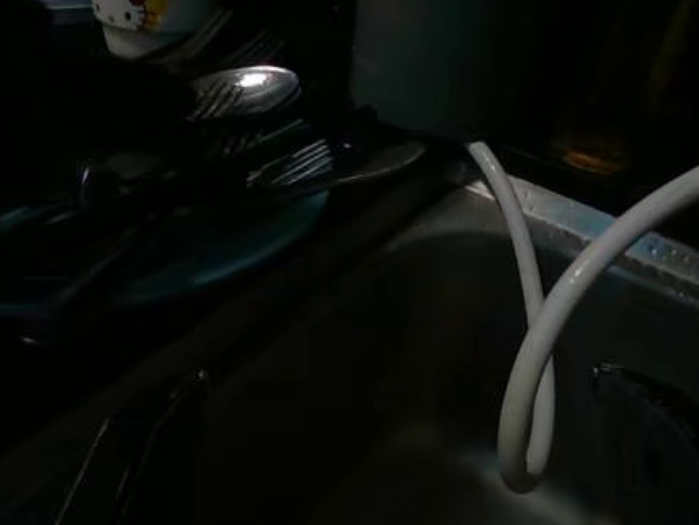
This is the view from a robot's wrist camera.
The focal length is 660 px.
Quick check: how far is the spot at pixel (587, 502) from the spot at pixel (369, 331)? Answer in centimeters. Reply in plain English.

Straight-line distance, the spot at pixel (587, 502) to the spot at pixel (369, 331): 20.9 centimeters.

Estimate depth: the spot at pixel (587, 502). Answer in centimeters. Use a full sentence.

The range from the camera to the spot at pixel (587, 502) is 43.6 centimeters.

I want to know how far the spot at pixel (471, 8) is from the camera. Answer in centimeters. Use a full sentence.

The z-distance from the camera to the spot at pixel (471, 8) is 35.5 centimeters.

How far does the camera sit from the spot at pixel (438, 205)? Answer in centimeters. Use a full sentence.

The estimated depth of the spot at pixel (438, 205) from the camera is 39.0 centimeters.

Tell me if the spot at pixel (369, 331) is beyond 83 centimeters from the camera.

nope

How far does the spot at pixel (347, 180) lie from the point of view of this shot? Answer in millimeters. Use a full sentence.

The spot at pixel (347, 180) appears at a camera distance of 296 millimeters.

